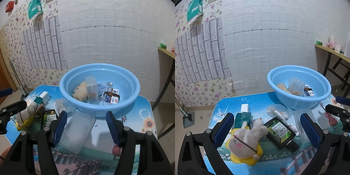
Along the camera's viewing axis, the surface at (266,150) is 172 millimetres out.
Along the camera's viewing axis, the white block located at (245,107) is 260 millimetres out.
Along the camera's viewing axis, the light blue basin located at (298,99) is 197 millimetres out.
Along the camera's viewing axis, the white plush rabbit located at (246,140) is 147 millimetres out.
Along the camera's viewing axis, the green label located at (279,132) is 196 millimetres out.
